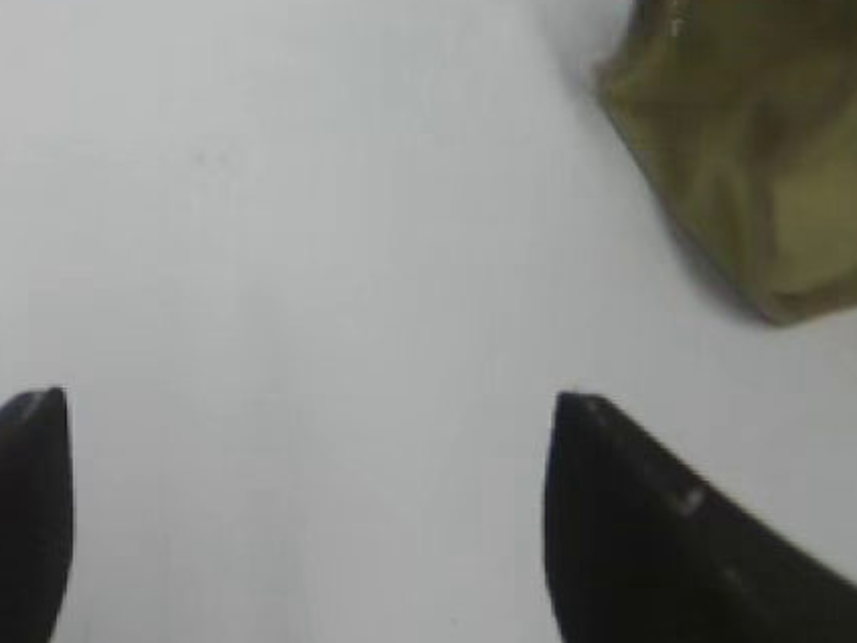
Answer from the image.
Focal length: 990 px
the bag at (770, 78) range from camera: 0.404 meters
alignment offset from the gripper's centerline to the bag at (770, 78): 0.190 meters right, 0.027 meters down
